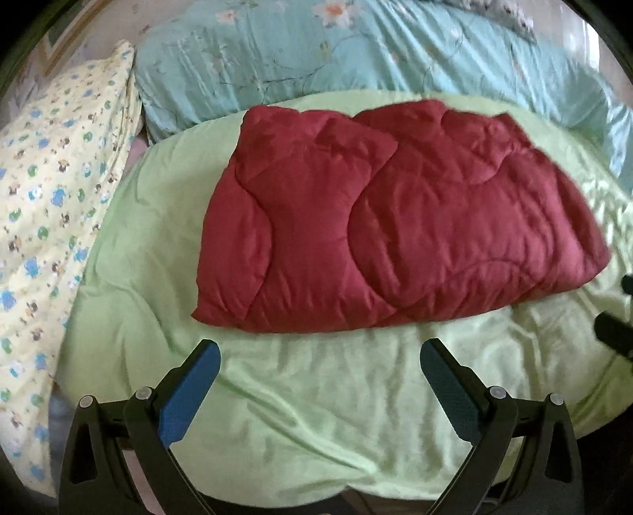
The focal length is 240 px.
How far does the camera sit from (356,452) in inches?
7.46

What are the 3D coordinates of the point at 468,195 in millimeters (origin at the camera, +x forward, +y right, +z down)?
(223, 159, -74)

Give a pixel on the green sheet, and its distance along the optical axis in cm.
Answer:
[316,403], 22.7 cm

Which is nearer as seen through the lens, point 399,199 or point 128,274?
point 399,199

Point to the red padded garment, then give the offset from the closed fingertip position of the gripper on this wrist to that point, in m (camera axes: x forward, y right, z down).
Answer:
(388, 221), offset (0.086, 0.063, -0.073)

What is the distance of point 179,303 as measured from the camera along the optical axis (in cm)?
30.3

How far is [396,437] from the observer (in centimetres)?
18.7

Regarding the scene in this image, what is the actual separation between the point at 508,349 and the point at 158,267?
50.7 cm

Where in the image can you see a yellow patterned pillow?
(52,221)

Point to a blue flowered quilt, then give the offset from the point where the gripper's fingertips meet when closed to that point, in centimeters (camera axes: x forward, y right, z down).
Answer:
(356,55), offset (26.7, 8.1, -50.1)

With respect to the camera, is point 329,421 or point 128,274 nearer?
point 329,421

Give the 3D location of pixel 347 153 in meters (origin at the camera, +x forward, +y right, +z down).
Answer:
(0.266, 0.032, -0.129)

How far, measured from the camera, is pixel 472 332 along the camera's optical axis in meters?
0.23

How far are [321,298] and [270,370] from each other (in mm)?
112

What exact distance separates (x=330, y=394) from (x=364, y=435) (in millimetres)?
58

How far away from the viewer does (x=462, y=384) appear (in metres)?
0.07

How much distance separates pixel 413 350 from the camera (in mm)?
240

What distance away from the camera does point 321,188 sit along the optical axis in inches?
9.50

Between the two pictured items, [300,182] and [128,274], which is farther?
[128,274]

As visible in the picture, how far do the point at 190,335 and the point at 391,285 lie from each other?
0.25 meters

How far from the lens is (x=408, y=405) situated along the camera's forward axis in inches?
8.02
